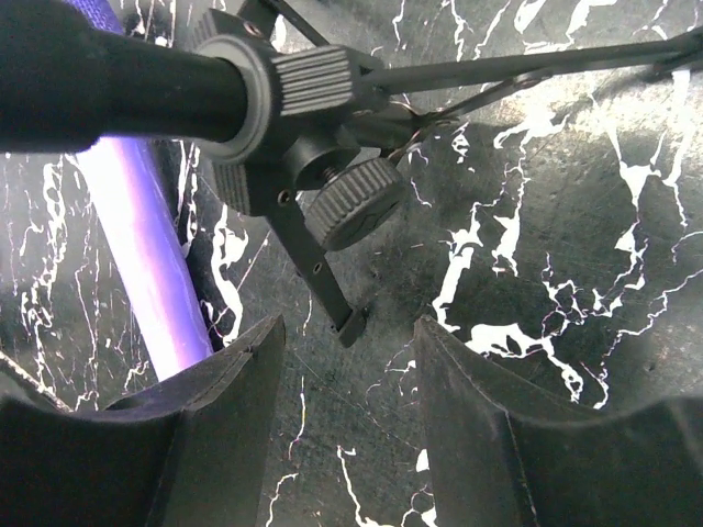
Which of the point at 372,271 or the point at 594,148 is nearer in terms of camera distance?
the point at 594,148

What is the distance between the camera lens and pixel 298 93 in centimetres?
7.5

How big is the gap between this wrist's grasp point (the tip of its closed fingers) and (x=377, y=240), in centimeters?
4.6

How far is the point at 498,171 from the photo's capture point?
152 millimetres

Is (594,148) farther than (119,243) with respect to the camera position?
No

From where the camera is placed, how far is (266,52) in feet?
0.248

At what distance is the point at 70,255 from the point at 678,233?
349 millimetres

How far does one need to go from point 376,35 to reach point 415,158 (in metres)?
0.049

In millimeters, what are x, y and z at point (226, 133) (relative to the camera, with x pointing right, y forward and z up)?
(-22, 75, 23)

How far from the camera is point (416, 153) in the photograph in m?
0.165

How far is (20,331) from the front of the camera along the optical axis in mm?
376

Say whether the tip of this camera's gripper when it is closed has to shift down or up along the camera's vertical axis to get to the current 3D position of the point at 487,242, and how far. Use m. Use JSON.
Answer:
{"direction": "up", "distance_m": 0.029}

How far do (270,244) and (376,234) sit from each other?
0.190 feet

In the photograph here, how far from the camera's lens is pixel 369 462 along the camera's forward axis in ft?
0.684

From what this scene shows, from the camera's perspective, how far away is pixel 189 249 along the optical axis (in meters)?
0.241

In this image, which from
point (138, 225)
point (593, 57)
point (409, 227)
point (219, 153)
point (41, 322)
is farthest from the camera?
point (41, 322)

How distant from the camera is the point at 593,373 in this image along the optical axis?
15.0cm

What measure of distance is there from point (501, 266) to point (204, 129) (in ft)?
0.393

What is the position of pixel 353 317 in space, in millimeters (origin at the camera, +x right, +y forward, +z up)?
(0, 180, -21)

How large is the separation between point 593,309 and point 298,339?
0.131 metres

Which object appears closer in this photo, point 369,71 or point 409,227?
point 369,71

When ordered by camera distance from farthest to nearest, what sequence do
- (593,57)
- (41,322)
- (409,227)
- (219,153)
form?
(41,322) → (409,227) → (593,57) → (219,153)

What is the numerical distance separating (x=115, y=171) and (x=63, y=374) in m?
0.232

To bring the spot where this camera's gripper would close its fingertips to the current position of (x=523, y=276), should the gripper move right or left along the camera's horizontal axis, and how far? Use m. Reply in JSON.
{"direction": "right", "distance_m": 0.063}

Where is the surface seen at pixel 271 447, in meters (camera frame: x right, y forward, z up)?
(-0.045, 0.242, -0.101)

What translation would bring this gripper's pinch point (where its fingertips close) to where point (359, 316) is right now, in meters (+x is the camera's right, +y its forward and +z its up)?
(0.005, 0.037, -0.001)

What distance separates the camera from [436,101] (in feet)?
0.513
